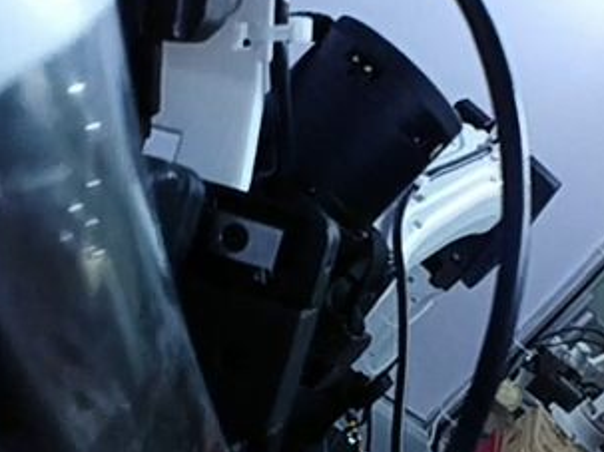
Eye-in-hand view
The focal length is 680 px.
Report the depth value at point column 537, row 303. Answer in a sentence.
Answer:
From where the picture was taken, point column 537, row 303 is about 92.7 cm away.
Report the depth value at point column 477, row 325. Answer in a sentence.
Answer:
From where the picture was taken, point column 477, row 325 is about 96.0 cm away.
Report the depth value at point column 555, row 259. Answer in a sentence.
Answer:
From where the picture was taken, point column 555, row 259 is about 90.2 cm away.
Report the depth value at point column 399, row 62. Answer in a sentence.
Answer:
From where the picture was taken, point column 399, row 62 is about 19.9 cm away.
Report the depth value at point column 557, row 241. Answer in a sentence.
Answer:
From where the picture was taken, point column 557, row 241 is about 89.5 cm away.
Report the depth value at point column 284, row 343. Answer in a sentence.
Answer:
From where the picture was taken, point column 284, row 343 is about 13.8 cm away.
